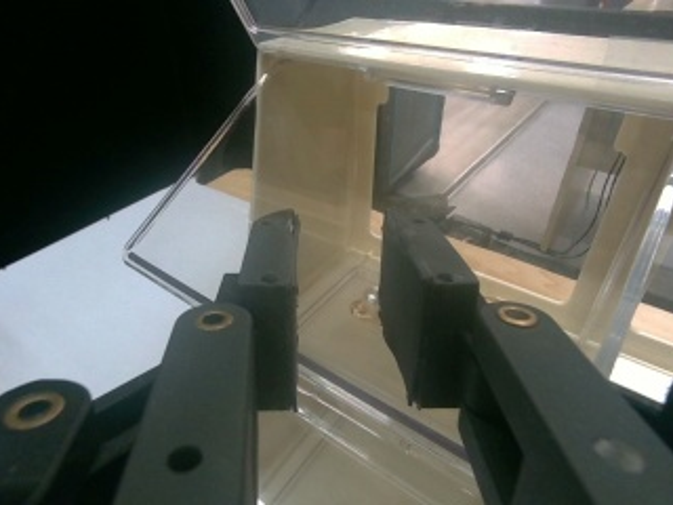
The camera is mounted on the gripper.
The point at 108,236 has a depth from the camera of 509mm.
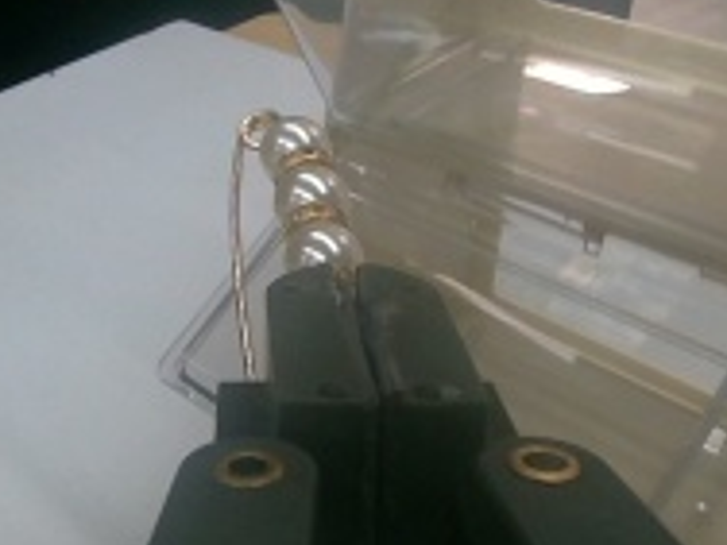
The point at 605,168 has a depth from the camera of 192mm.
